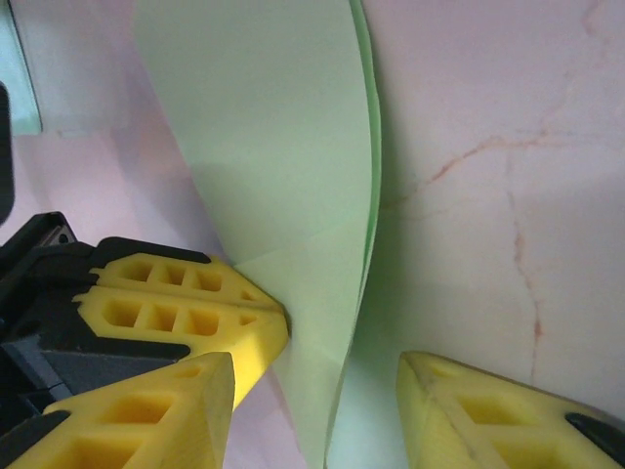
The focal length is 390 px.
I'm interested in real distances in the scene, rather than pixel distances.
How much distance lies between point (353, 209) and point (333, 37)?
0.131ft

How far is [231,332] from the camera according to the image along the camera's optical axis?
11.7 centimetres

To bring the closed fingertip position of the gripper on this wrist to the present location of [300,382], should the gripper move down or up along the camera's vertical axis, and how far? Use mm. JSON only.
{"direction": "down", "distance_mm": 21}

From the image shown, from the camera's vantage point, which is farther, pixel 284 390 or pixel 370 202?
pixel 284 390

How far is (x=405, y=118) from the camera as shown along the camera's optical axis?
7.8 centimetres

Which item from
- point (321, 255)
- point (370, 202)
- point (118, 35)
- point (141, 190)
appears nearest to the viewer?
point (370, 202)

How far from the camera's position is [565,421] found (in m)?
0.061

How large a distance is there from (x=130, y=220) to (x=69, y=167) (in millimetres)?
174

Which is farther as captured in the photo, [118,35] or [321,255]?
[118,35]

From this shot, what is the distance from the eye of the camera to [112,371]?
0.103 metres

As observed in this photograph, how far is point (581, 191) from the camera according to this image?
59 millimetres

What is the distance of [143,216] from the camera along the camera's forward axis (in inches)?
9.19

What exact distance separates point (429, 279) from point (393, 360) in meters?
0.028

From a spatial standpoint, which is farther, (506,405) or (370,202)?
(370,202)

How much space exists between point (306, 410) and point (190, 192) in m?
0.102

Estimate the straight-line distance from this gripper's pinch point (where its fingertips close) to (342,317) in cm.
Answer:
2.2

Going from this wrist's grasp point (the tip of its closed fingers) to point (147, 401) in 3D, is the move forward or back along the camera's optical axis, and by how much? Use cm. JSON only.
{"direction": "back", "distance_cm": 2.2}

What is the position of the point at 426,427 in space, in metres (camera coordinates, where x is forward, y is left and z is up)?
(0.073, -0.022, -0.037)

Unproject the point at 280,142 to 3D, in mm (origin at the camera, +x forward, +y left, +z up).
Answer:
(111, 9, 27)

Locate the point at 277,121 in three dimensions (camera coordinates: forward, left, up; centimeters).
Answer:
(10.9, 0.9, 3.2)

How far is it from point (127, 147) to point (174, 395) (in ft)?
0.611

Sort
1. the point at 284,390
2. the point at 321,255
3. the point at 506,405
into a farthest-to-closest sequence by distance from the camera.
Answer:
the point at 284,390 → the point at 321,255 → the point at 506,405

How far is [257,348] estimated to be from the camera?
0.123 m

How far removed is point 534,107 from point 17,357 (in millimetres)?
133

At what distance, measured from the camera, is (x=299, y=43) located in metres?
0.094

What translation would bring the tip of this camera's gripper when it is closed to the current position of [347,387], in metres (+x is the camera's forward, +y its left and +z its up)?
(0.027, -0.010, -0.015)

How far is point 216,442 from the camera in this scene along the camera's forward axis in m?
0.081
